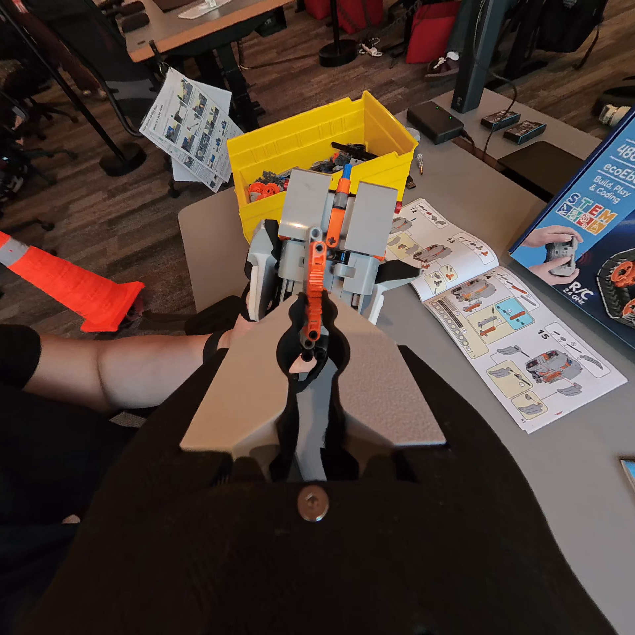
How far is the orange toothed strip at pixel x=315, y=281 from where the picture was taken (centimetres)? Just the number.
15.0
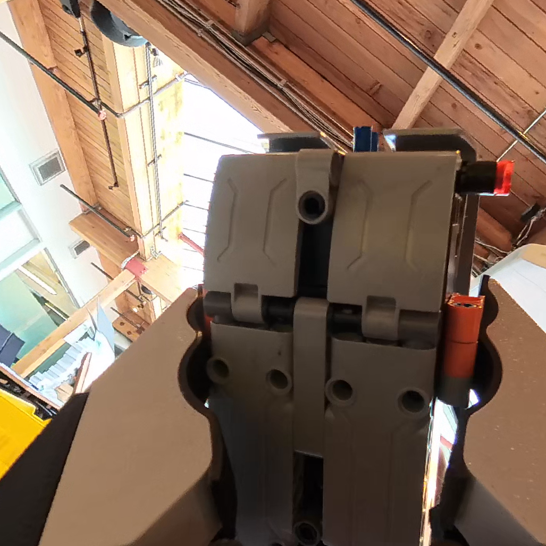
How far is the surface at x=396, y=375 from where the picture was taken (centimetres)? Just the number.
9.0
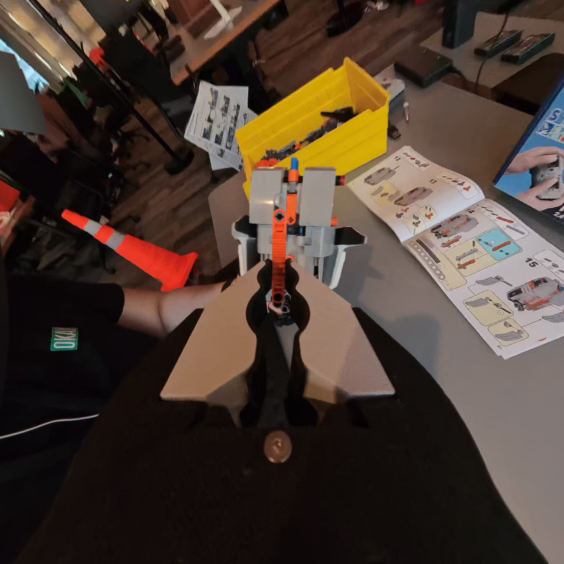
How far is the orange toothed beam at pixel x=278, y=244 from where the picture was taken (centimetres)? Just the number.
14.2
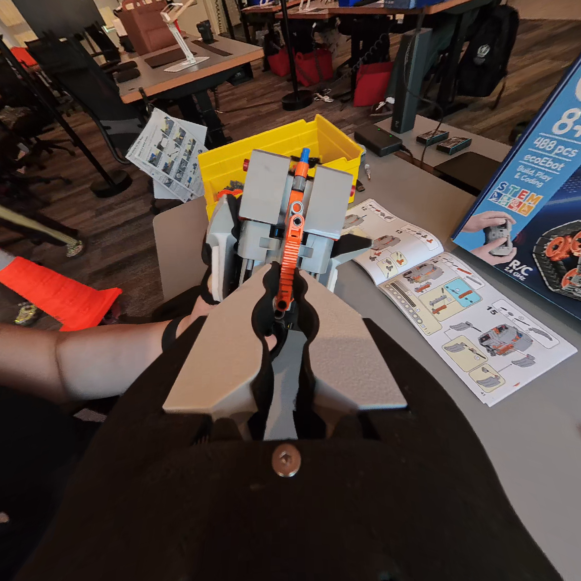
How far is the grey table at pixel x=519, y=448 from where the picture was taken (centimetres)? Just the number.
23.0
